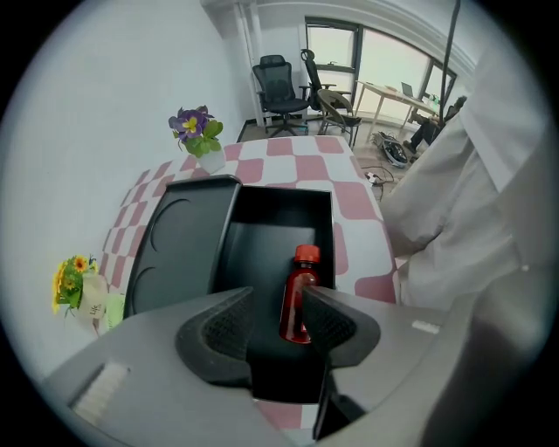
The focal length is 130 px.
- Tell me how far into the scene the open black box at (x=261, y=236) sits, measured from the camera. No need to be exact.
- 20 centimeters.
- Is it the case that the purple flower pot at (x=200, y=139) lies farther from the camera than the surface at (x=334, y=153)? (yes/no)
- No.
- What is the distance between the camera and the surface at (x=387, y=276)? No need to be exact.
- 16 centimeters.
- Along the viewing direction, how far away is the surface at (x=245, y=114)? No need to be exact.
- 204 centimeters.
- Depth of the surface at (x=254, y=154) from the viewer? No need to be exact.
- 32 centimeters.
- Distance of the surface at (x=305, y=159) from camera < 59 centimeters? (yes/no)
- Yes.
